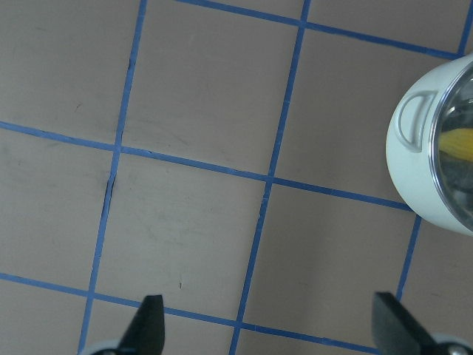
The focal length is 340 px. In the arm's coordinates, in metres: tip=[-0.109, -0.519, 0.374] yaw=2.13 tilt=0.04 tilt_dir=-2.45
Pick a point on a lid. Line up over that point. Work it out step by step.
Lid: at (452, 127)
Where the gripper would land: (248, 201)
Offset right in the picture ≈ 0.275 m
Offset up in the picture ≈ 0.105 m
Picture right, in the arm's axes = (cos(yaw), sin(yaw)) = (cos(2.13), sin(2.13)) = (-0.531, 0.848)
Picture up, in the arm's axes = (-sin(yaw), cos(yaw)) = (-0.848, -0.531)
Move = offset right × picture right + offset up × picture up = 0.275 × (-0.531, 0.848) + 0.105 × (-0.848, -0.531) = (-0.235, 0.177) m
New position = tip + move = (-0.109, -0.519) + (-0.235, 0.177) = (-0.344, -0.342) m
Length of the move = √((-0.235)² + 0.177²) = 0.294 m
Already lined up (within 0.02 m)? 0.294 ≥ 0.02, so no
